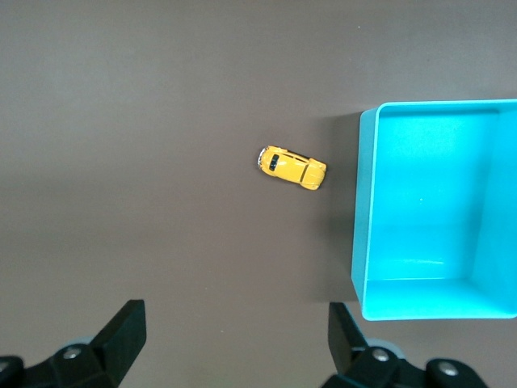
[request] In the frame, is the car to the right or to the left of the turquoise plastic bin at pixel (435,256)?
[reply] left
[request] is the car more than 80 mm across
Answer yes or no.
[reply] no
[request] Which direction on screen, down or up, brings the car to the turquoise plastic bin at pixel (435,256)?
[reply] down
